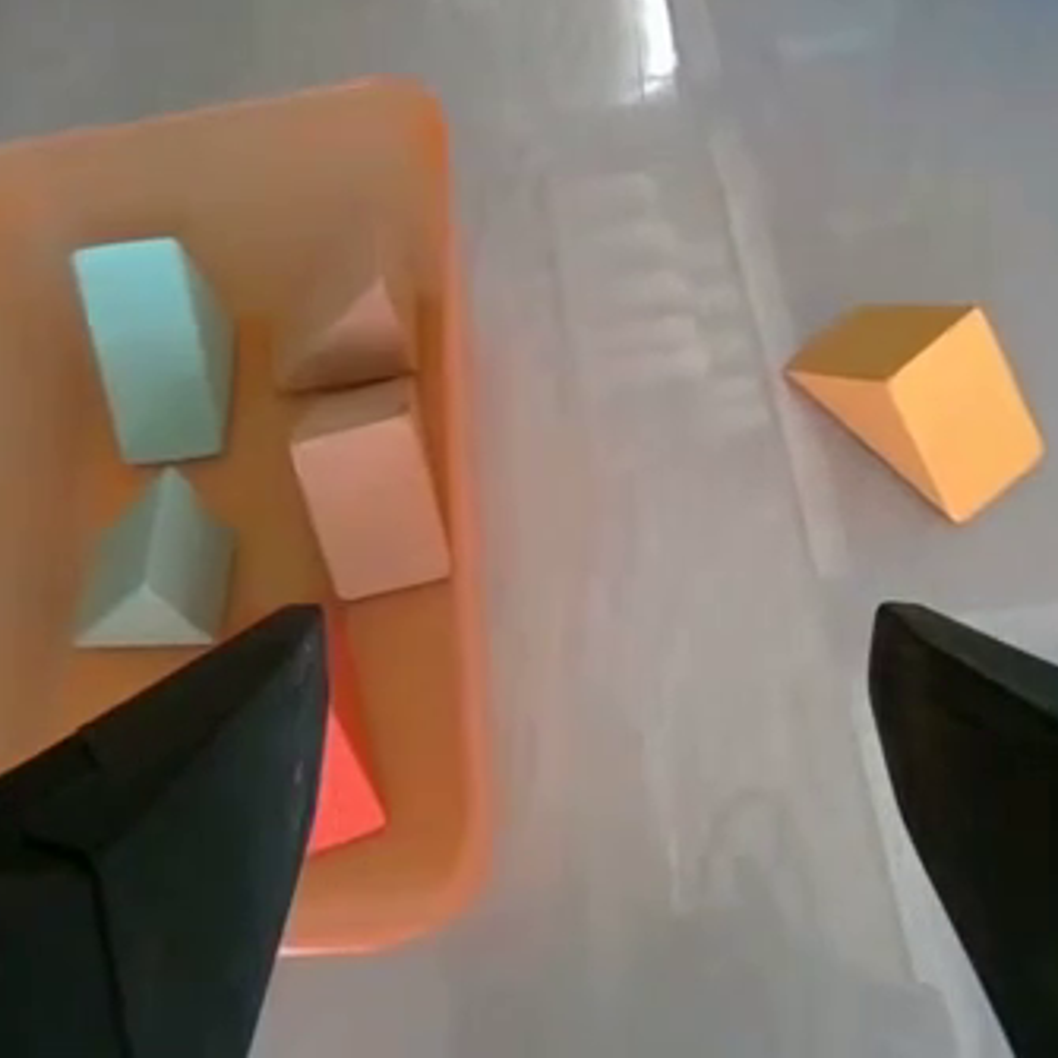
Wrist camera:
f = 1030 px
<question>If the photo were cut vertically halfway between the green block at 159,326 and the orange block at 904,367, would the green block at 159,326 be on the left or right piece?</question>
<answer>Left</answer>
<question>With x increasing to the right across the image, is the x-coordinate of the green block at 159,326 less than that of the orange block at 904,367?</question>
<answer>Yes</answer>
